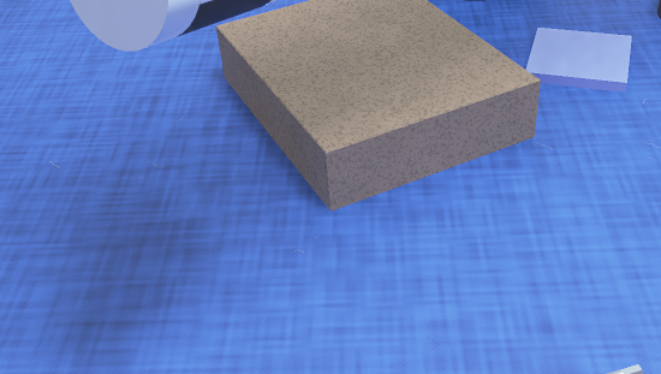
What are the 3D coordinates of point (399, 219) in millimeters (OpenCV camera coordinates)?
(41, 19, 485)

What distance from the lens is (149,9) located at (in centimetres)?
25.7

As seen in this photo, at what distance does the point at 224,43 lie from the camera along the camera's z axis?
597 millimetres

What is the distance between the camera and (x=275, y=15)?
1.998ft

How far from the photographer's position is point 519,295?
1.409ft

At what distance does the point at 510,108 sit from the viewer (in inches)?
20.29

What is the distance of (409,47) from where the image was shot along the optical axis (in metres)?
0.557

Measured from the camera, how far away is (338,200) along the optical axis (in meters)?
0.491

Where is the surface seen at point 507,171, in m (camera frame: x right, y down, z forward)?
(0.113, -0.010, 0.515)

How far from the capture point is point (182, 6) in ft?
0.846
